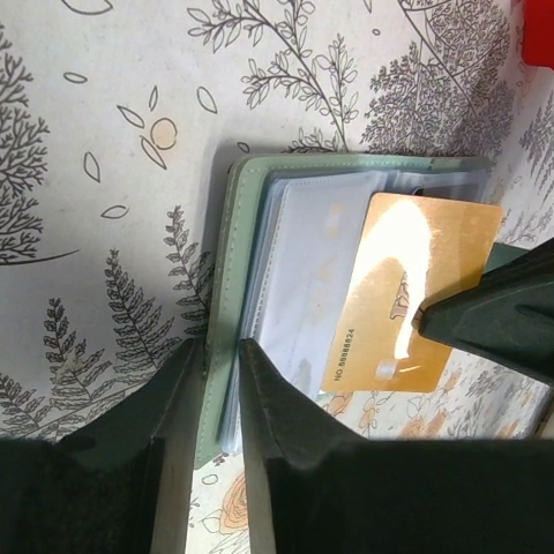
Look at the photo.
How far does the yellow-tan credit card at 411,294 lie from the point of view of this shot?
192 mm
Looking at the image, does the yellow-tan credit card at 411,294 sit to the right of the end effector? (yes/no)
yes
